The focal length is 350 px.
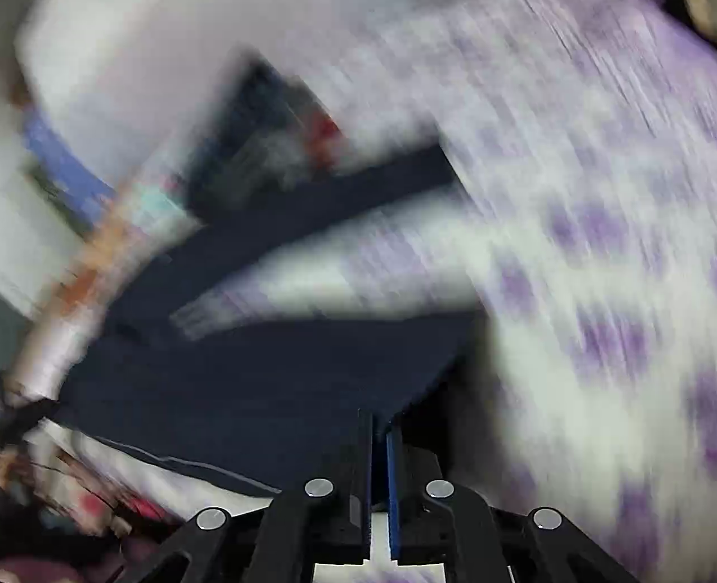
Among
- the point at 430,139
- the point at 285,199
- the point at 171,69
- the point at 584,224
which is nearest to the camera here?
the point at 584,224

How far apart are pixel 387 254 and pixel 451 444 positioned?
0.502 ft

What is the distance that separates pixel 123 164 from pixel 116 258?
1.782 ft

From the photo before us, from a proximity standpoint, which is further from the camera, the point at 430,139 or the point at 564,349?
the point at 430,139

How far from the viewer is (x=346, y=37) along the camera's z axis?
0.683m

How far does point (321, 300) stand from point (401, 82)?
0.494 m

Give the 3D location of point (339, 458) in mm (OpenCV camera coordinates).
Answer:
(-6, 46, 88)

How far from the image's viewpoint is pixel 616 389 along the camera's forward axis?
12.7cm

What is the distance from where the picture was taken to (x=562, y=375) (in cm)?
14.4

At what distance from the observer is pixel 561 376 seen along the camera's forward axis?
0.144 meters

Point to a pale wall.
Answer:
(123, 49)

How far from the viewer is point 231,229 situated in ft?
1.492

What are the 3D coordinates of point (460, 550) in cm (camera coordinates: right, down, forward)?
(1.9, 4.9, 5.1)

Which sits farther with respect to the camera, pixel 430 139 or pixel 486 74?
pixel 486 74

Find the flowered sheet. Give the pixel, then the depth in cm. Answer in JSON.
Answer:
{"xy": [658, 286], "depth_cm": 14.1}

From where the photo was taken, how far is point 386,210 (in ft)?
1.004

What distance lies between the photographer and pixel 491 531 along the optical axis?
0.178ft

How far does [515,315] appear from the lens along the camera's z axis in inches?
7.00

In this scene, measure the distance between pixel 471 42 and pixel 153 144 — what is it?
1.086m

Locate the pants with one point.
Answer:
[263,378]
